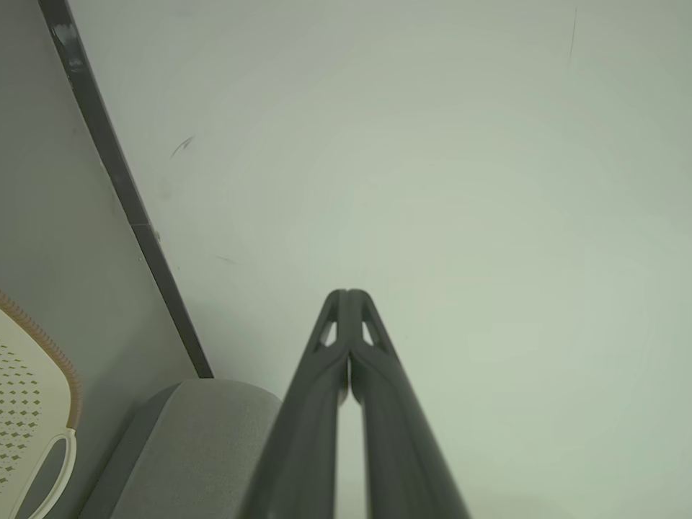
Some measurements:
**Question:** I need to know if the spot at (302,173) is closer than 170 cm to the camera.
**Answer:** Yes

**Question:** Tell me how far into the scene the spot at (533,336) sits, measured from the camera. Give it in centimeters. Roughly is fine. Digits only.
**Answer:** 92

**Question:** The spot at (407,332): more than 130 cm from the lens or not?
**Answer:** No

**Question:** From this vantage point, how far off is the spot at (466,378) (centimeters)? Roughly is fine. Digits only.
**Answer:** 99

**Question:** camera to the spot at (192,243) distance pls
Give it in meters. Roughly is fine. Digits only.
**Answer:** 0.83

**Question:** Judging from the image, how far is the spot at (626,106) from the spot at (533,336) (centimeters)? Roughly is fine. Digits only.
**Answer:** 57

